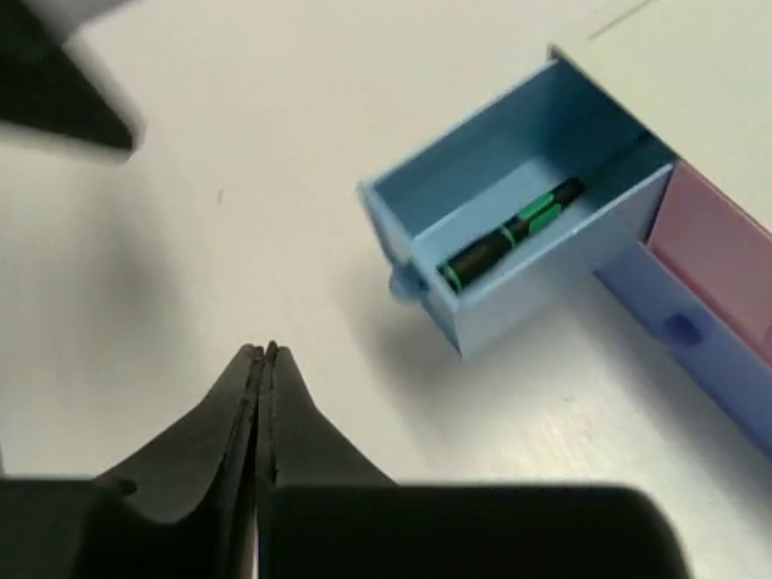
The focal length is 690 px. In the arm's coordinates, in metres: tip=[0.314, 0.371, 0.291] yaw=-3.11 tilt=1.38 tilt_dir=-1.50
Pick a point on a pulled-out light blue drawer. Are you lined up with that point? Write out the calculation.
Pulled-out light blue drawer: pixel (553, 131)
Going straight down, the gripper lands at: (390, 541)
Error right in the picture ≈ 0.104 m
Error up in the picture ≈ 0.173 m
Picture right, in the arm's axes = (cos(yaw), sin(yaw)) = (cos(-3.11), sin(-3.11)) = (-1.000, -0.032)
Picture up, in the arm's axes = (-sin(yaw), cos(yaw)) = (0.032, -1.000)
Move = error right × picture right + error up × picture up = 0.104 × (-1.000, -0.032) + 0.173 × (0.032, -1.000) = (-0.098, -0.176) m
Target = tip + move = (0.314, 0.371) + (-0.098, -0.176) = (0.216, 0.195) m
Distance to move = √((-0.098)² + (-0.176)²) = 0.201 m
Lined up (within 0.02 m)? 0.201 ≥ 0.02, so no
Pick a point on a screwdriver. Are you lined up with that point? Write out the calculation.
Screwdriver: pixel (475, 259)
Going straight down, the gripper lands at: (390, 541)
Error right in the picture ≈ 0.057 m
Error up in the picture ≈ 0.101 m
Picture right, in the arm's axes = (cos(yaw), sin(yaw)) = (cos(-3.11), sin(-3.11)) = (-1.000, -0.032)
Picture up, in the arm's axes = (-sin(yaw), cos(yaw)) = (0.032, -1.000)
Move = error right × picture right + error up × picture up = 0.057 × (-1.000, -0.032) + 0.101 × (0.032, -1.000) = (-0.054, -0.103) m
Target = tip + move = (0.314, 0.371) + (-0.054, -0.103) = (0.260, 0.268) m
Distance to move = √((-0.054)² + (-0.103)²) = 0.116 m
Lined up (within 0.02 m)? 0.116 ≥ 0.02, so no
